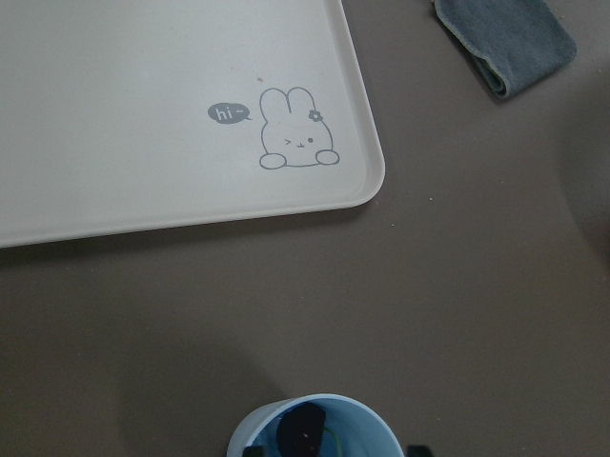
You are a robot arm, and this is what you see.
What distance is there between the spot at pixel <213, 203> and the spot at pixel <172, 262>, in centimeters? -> 5
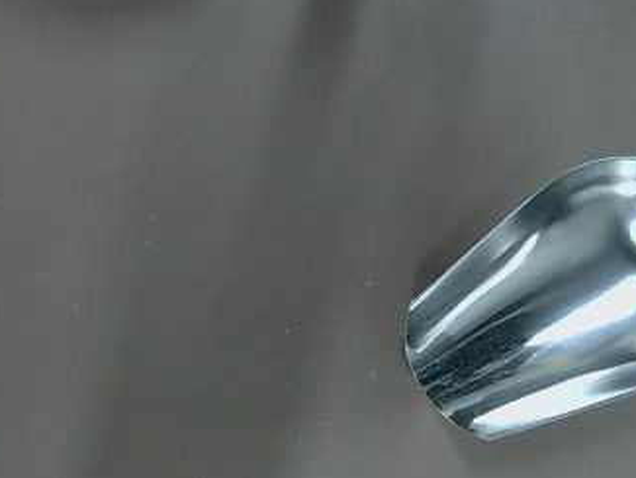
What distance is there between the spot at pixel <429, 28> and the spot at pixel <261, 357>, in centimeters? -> 18
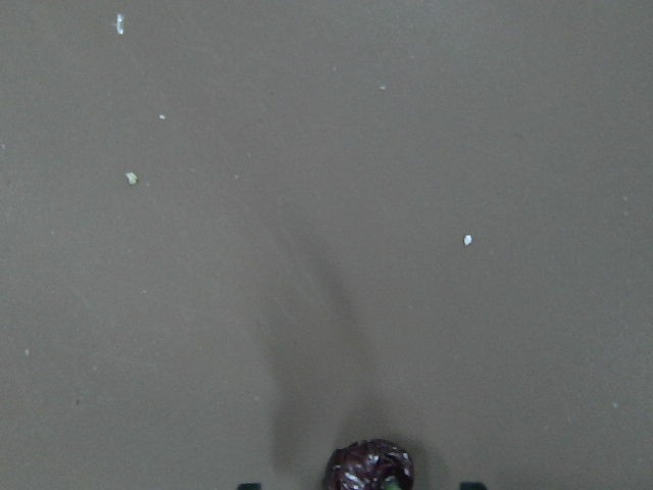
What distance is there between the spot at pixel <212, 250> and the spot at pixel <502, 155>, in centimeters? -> 11
